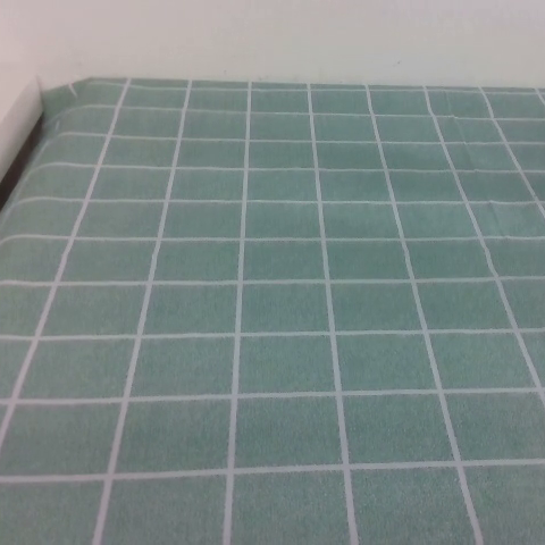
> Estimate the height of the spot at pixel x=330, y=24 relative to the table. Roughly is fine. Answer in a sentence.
It's 48 mm up.
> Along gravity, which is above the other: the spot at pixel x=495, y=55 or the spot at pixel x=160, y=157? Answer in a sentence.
It's the spot at pixel x=495, y=55.
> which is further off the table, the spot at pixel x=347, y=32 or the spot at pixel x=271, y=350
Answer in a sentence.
The spot at pixel x=347, y=32 is higher.
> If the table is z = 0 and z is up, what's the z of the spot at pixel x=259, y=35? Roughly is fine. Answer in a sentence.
It's 36 mm up.
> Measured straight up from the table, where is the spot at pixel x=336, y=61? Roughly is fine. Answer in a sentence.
It's 18 mm up.
